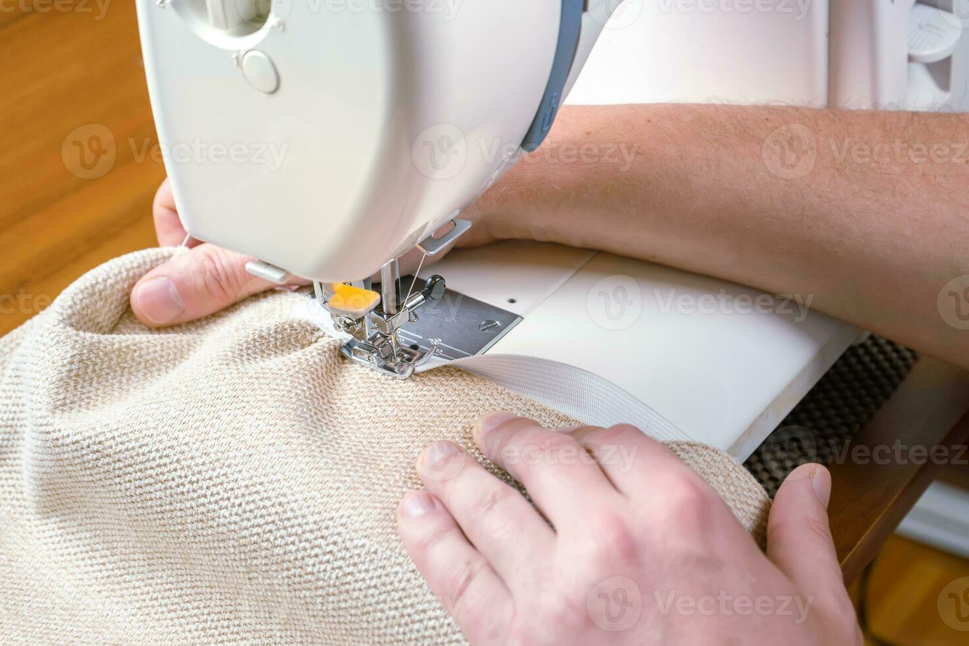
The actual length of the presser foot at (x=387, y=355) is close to 3.4 cm.
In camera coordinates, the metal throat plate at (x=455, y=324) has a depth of 53.8 cm.
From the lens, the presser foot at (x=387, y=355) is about 50.4 cm away.
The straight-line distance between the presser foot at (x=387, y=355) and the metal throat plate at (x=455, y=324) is 4.3 cm.
